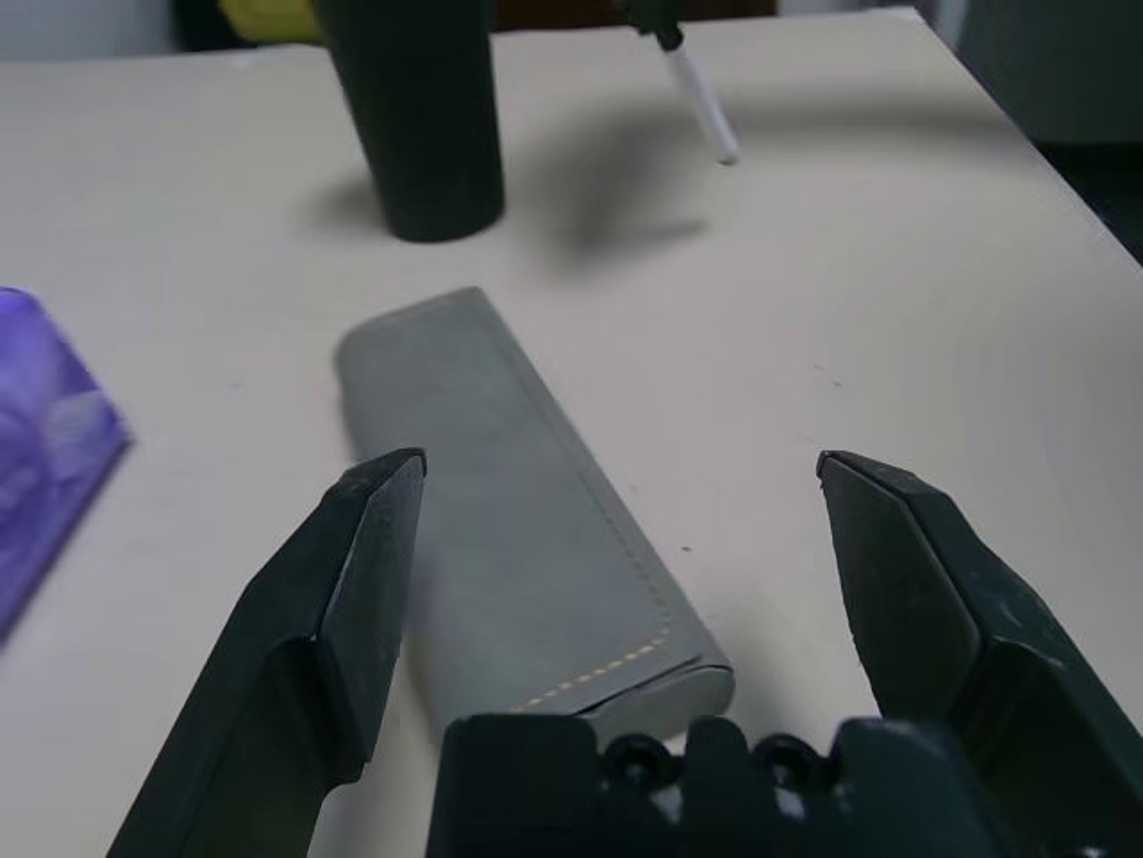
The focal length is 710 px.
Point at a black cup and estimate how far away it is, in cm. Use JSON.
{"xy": [411, 58], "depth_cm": 27.2}
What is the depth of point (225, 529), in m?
0.204
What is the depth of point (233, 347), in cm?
27.9
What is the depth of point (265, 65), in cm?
62.9
